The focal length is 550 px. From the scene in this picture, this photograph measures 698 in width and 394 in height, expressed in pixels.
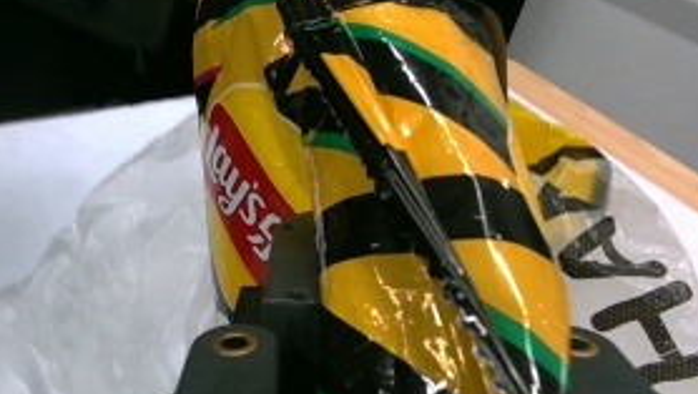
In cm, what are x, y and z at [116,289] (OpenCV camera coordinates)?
(-12.3, 4.9, 28.2)

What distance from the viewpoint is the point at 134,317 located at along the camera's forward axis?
0.270 m

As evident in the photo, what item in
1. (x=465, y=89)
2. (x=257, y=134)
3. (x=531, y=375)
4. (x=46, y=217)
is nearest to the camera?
(x=531, y=375)

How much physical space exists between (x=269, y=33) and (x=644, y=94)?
5.054 feet

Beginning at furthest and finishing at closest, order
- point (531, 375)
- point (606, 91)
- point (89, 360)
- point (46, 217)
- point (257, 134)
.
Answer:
point (606, 91), point (46, 217), point (89, 360), point (257, 134), point (531, 375)

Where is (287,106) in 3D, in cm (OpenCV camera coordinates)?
(-1.1, -1.7, 10.1)

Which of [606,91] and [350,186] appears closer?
[350,186]

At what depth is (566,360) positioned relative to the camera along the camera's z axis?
0.069 m

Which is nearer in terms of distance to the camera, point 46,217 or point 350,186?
point 350,186

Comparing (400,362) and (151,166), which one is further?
(151,166)

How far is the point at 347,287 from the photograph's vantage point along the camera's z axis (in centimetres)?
7.7

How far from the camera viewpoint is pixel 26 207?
1.057 feet

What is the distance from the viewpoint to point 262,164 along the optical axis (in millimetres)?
112

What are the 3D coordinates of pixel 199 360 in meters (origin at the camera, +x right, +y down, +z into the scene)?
(-0.018, 0.020, 0.066)

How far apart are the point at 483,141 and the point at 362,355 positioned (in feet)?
0.124

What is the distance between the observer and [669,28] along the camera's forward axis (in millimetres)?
1336

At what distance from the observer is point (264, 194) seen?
11.3 cm

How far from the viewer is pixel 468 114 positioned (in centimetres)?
8.8

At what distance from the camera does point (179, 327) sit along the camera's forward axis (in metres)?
0.268

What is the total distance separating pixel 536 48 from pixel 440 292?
1.665 meters

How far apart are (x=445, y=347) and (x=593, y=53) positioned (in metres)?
1.599

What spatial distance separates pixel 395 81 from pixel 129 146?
33.6cm

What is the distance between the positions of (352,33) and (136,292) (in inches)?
9.15
